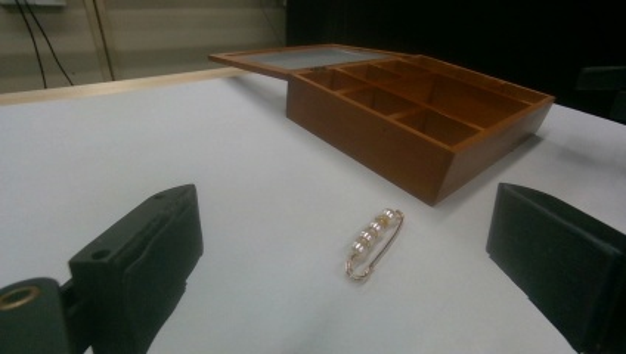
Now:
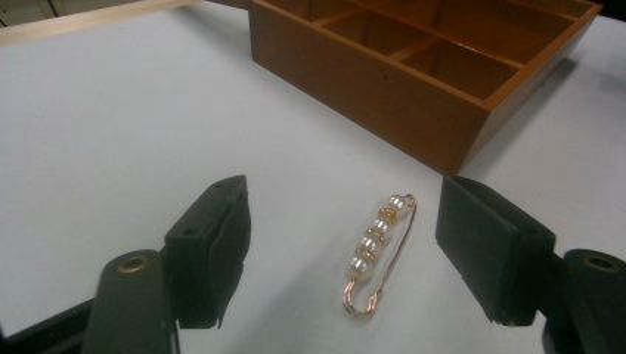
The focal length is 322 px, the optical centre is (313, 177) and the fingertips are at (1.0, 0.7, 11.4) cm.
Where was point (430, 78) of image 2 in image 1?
[415, 131]
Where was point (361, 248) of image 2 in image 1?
[360, 238]
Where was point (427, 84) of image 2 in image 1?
[412, 134]
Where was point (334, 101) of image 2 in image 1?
[346, 147]
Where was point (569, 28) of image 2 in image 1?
[525, 109]
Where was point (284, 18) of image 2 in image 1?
[314, 87]
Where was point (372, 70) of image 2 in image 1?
[375, 124]
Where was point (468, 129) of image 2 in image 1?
[441, 167]
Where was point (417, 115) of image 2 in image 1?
[406, 157]
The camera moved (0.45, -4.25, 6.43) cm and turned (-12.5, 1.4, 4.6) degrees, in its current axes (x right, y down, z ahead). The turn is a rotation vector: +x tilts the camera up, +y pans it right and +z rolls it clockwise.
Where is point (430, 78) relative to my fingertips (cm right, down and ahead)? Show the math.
Match in image 1: (415, 131)
Lens distortion: small
With the camera's turn undone = (415, 131) rotated by (12.5, -1.4, -4.6) degrees = (405, 48)
Shift in y = 48 − 78 = -30 px
Pixels from centre = 48 − 177 = -129 px
Depth = (focal length × move down − pixels from centre × move ahead) ÷ shift = (322 × (-4.25) − (-129) × 6.43) ÷ (-30) = (-1368.5 − (-829.47)) ÷ (-30) = -539.03 ÷ (-30) = 18.0 cm
Right of the camera = (x − centre x) × depth ÷ focal length = (430 − 313) × 18.0 ÷ 322 = 6.5 cm
Down from the camera = (y − centre y) × depth ÷ focal length = (78 − 177) × 18.0 ÷ 322 = -5.5 cm
From the fingertips = (right, down, depth) − fingertips = (6.5, -5.5, 18.0) − (1.0, 0.7, 11.4) = (5.5, -6.2, 6.6) cm
Would closing now pinch that exact spot? no
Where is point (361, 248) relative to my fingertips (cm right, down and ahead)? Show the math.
Match in image 1: (360, 238)
Lens distortion: small
With the camera's turn undone = (360, 238) rotated by (12.5, -1.4, -4.6) degrees = (353, 163)
Shift in y = 163 − 248 = -85 px
Pixels from centre = 163 − 177 = -14 px
Depth = (focal length × move down − pixels from centre × move ahead) ÷ shift = (322 × (-4.25) − (-14) × 6.43) ÷ (-85) = (-1368.5 − (-90.02)) ÷ (-85) = -1278.48 ÷ (-85) = 15.0 cm
Right of the camera = (x − centre x) × depth ÷ focal length = (361 − 313) × 15.0 ÷ 322 = 2.2 cm
Down from the camera = (y − centre y) × depth ÷ focal length = (248 − 177) × 15.0 ÷ 322 = 3.3 cm
From the fingertips = (right, down, depth) − fingertips = (2.2, 3.3, 15.0) − (1.0, 0.7, 11.4) = (1.2, 2.6, 3.6) cm
Would closing now pinch that exact spot? no
